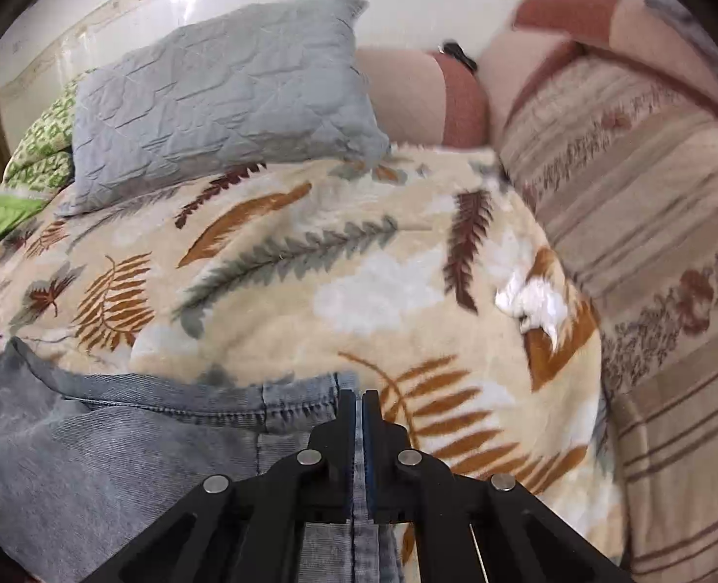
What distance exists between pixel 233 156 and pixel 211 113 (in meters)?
0.083

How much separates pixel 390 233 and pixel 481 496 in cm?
27.8

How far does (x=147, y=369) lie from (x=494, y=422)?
24.0 centimetres

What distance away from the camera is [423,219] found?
1.100 ft

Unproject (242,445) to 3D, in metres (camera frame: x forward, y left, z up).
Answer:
(0.142, 0.065, -0.084)

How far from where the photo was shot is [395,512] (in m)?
0.060

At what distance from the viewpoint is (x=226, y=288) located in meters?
0.237

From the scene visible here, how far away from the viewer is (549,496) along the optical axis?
0.405 ft

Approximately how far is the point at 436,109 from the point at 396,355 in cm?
50.7

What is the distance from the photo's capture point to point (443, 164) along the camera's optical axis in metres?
0.455

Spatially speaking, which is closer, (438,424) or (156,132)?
(438,424)

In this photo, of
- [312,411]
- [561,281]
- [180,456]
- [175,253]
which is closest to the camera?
[180,456]

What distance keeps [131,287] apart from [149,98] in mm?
363

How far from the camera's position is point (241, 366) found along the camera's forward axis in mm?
204

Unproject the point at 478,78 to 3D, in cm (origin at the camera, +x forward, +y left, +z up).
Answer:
(54.4, -28.1, 51.6)

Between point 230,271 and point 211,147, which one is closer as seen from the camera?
point 230,271

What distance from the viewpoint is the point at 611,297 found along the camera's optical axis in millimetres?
207

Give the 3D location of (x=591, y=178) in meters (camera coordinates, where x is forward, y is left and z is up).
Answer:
(0.264, -0.279, 0.143)

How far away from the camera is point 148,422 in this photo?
0.450ft

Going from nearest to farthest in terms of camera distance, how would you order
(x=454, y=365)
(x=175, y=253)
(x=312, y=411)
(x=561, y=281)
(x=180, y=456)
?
1. (x=180, y=456)
2. (x=312, y=411)
3. (x=454, y=365)
4. (x=561, y=281)
5. (x=175, y=253)

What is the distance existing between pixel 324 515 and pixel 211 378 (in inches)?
6.35

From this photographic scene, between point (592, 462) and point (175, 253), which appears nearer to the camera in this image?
point (592, 462)

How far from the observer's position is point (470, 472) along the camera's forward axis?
15.3 centimetres
